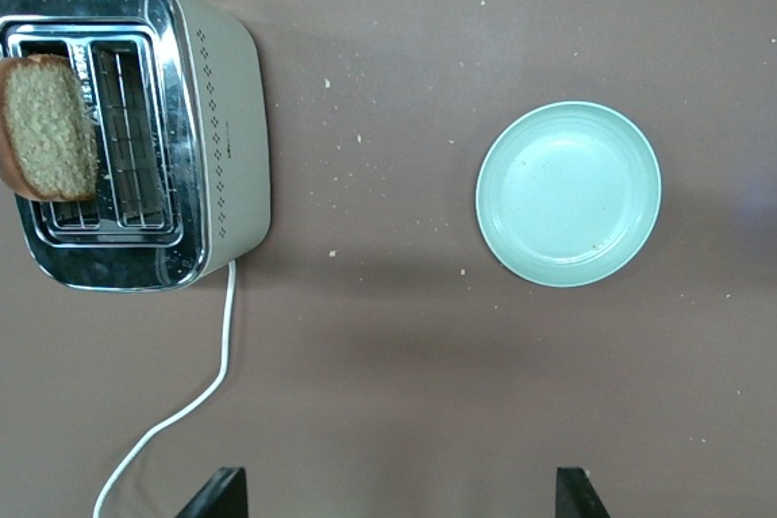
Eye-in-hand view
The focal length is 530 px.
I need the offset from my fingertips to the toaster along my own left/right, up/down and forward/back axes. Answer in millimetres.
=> Left 191 millimetres / up 202 millimetres / forward 237 millimetres.
